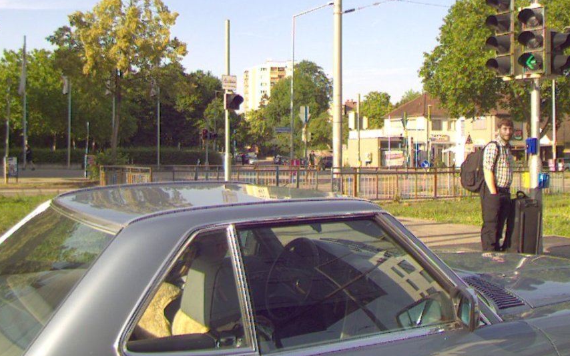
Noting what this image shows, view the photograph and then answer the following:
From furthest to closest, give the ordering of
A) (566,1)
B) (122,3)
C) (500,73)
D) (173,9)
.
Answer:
(566,1) → (122,3) → (173,9) → (500,73)

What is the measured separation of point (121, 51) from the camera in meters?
28.9

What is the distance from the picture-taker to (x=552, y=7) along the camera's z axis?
5290cm

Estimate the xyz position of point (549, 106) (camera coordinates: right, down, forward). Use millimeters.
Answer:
(24431, -6418, 61459)

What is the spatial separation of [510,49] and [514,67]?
23 cm

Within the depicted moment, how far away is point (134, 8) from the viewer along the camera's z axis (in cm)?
3247

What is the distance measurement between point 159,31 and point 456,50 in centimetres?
2983

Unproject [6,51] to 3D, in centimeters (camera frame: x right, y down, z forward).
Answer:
(-2596, -1131, 5979)

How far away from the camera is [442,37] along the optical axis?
191ft

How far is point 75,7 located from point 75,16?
0.44 metres

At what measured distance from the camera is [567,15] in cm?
5200

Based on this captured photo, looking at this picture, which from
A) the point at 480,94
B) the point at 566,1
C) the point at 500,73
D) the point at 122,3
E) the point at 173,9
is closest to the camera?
the point at 500,73

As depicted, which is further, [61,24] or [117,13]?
[117,13]

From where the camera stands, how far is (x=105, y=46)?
96.4ft

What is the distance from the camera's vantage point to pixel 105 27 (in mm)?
29510

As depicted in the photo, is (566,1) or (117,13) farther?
(566,1)

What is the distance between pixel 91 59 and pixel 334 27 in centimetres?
1412

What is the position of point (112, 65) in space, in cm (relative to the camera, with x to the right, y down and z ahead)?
(-897, -562, 3347)

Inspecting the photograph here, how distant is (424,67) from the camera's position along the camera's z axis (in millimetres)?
58639

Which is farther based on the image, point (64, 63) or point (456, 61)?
point (456, 61)

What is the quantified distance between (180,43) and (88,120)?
40.5 m

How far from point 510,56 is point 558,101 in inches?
2047

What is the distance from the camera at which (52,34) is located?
97.5ft
